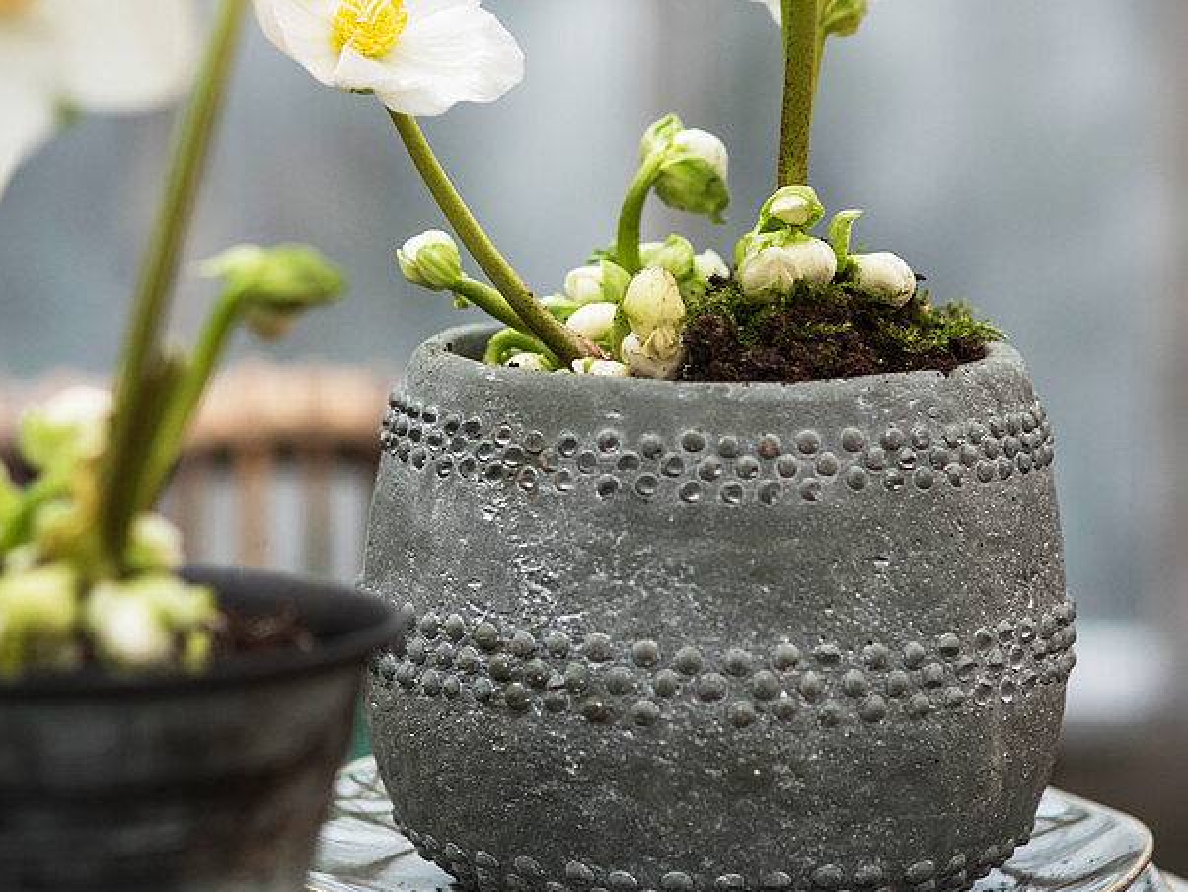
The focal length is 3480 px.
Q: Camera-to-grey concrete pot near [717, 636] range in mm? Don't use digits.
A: seven hundred forty-two millimetres
